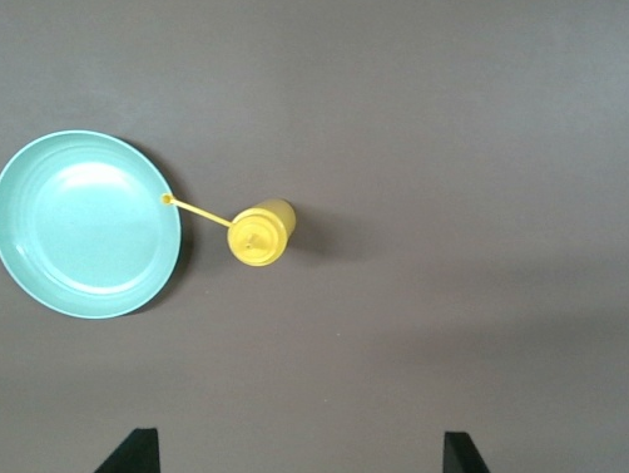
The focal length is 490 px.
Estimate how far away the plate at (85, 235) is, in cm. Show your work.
Actual size: about 19.8 cm
Edge pixels: (85, 131), (85, 318)
Size in the image = 318 - 131 = 187 px
Depth = focal length * actual size / size in the image = 490 * 19.8 / 187 = 51.9 cm
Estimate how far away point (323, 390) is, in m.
0.572
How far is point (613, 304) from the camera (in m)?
0.555
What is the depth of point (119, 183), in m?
0.519
